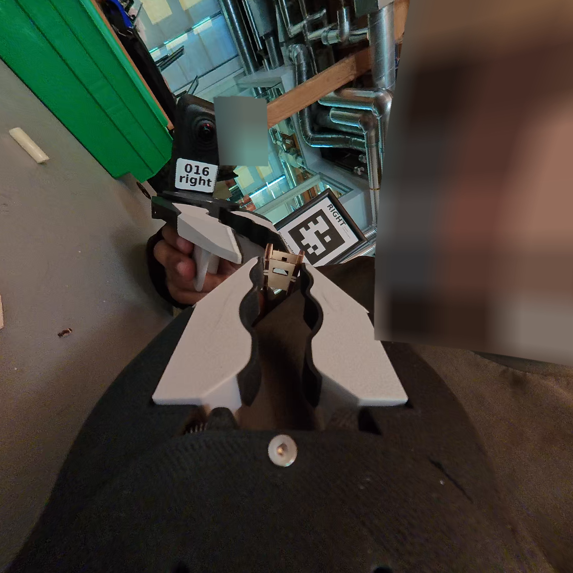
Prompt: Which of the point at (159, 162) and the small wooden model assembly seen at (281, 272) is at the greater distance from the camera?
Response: The point at (159, 162).

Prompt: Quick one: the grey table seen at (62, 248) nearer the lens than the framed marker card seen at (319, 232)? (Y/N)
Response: Y.

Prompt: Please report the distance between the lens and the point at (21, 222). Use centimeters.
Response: 16 centimeters.

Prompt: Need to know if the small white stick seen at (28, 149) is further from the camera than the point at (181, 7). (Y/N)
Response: N.

